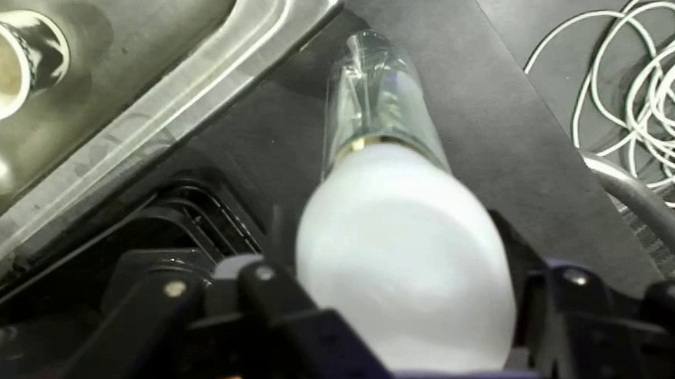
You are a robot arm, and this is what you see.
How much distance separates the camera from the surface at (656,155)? 129.3 centimetres
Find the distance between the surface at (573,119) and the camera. 128.5 centimetres
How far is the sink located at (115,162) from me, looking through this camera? 39.6 centimetres
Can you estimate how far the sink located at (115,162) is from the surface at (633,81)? 117.2 centimetres
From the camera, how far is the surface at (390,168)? 13.5 centimetres
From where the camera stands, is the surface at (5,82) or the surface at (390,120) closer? The surface at (390,120)
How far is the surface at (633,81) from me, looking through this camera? 124.5 centimetres
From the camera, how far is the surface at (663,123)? 125.6 centimetres
